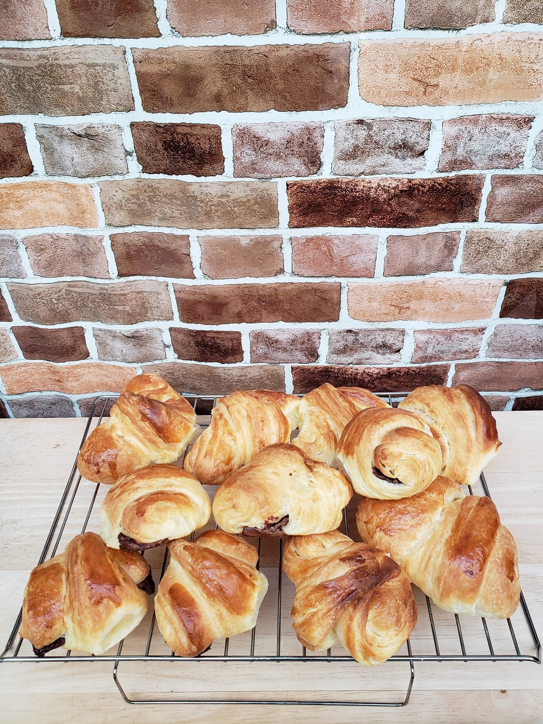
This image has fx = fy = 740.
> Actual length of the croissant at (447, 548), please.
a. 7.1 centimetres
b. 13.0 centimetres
b. 13.0 centimetres
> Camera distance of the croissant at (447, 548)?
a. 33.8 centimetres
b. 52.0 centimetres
b. 52.0 centimetres
